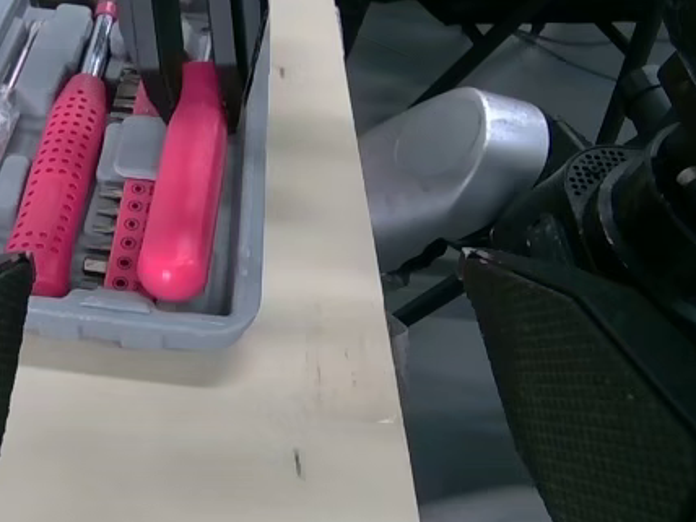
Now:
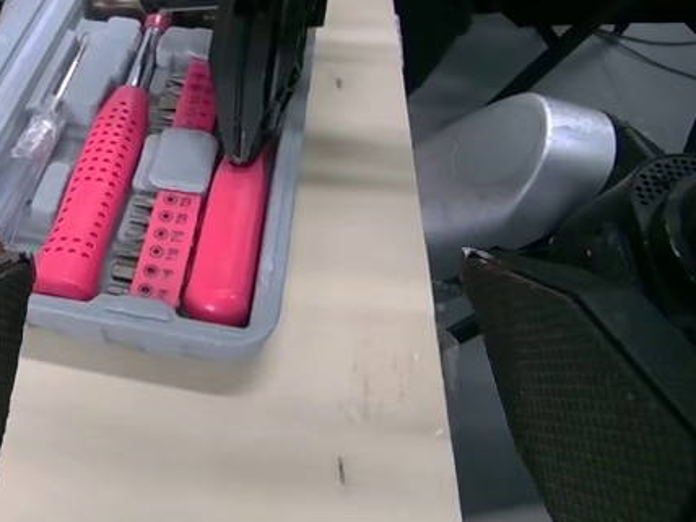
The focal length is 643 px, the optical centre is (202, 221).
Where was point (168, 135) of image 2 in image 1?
[129, 124]
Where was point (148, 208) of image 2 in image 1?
[116, 199]
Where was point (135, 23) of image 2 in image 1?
[86, 10]
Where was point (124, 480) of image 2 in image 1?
[109, 482]
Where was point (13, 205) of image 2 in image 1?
out of view
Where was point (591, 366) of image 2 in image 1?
on the gripper
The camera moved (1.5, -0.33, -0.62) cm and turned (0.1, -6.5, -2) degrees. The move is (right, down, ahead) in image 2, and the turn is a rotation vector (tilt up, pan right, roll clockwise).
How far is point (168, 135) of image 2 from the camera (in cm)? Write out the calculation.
Match in image 1: (129, 124)
Lens distortion: small
With the camera's turn undone = (129, 124) rotated by (-0.1, 6.5, 2) degrees = (206, 125)
Parallax in x = 206 - 168 = 38 px
Pixels from centre = 206 - 202 = 4 px
Depth = (focal length * move right - pixels from centre * move ahead) / parallax = (643 * 1.5 - 4 * (-0.62)) / 38 = (964.5 - (-2.48)) / 38 = 966.98 / 38 = 25.4 cm
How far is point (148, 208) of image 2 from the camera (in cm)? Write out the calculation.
Match in image 1: (116, 199)
Lens distortion: small
With the camera's turn undone = (116, 199) rotated by (-0.1, 6.5, 2) degrees = (190, 199)
Parallax in x = 190 - 148 = 42 px
Pixels from centre = 190 - 202 = -12 px
Depth = (focal length * move right - pixels from centre * move ahead) / parallax = (643 * 1.5 - (-12) * (-0.62)) / 42 = (964.5 - 7.44) / 42 = 957.06 / 42 = 22.8 cm
